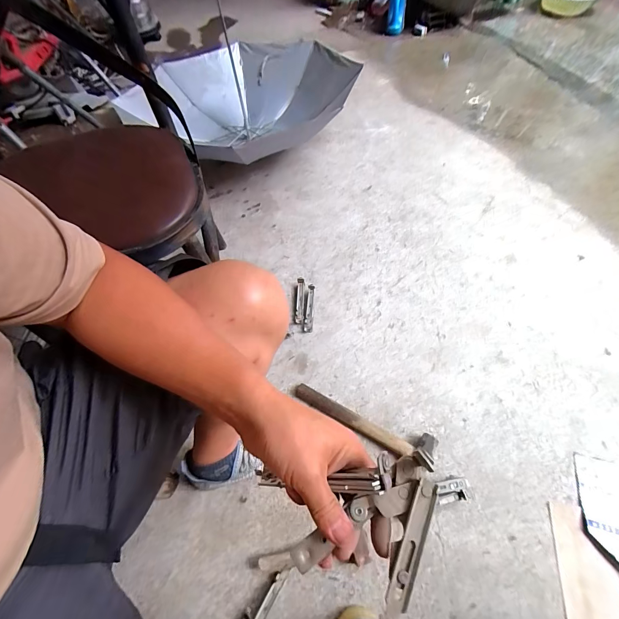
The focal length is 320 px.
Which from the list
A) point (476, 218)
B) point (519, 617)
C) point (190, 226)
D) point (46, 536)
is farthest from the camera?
point (476, 218)

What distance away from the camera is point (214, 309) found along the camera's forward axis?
15.02 inches

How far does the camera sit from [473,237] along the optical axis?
108.6 cm

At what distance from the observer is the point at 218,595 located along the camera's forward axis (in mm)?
628

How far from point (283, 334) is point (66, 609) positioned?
0.360m

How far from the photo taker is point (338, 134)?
1.390m

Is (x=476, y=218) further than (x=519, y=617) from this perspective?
Yes

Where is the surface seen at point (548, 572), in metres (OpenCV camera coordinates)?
(0.472, 0.520, 0.638)

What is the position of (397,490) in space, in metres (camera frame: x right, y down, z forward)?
(0.077, 0.159, 0.285)

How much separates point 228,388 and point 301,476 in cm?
10.3

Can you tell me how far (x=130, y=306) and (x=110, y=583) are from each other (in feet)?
0.994

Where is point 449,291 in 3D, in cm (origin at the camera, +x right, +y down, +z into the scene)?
(42.1, -5.5, 96.8)

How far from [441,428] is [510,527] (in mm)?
221

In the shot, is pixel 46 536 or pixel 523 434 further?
pixel 523 434

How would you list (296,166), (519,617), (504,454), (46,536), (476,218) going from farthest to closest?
(296,166)
(476,218)
(504,454)
(519,617)
(46,536)

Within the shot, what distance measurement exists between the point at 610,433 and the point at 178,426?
957mm

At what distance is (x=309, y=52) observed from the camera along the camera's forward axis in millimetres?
1296

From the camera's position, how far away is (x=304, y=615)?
0.603 meters

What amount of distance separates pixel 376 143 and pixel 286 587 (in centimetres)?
145.4

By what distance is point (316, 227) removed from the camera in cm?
111.7

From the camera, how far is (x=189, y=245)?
555 mm

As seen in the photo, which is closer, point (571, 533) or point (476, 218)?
point (571, 533)

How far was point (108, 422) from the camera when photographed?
1.266 feet
